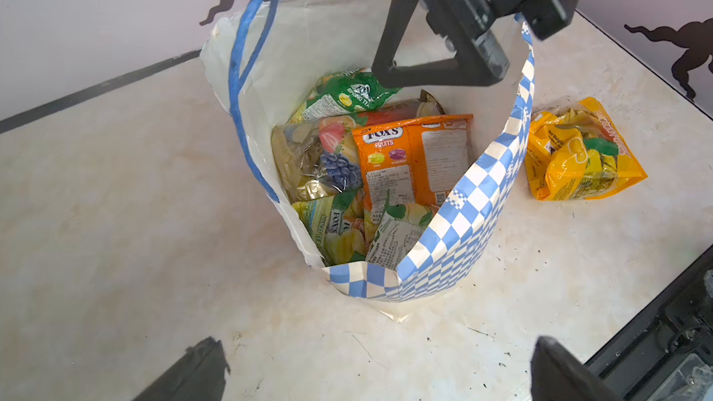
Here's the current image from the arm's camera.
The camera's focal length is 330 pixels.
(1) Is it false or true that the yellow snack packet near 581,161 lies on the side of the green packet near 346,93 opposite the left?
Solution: True
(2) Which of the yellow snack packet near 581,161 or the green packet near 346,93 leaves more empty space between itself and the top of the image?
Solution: The yellow snack packet
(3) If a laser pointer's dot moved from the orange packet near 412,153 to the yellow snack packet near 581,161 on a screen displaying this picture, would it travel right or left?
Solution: Right
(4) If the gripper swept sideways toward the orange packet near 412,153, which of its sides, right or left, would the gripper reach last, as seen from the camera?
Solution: Right
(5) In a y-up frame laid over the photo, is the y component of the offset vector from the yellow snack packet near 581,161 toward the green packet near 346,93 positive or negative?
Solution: Positive
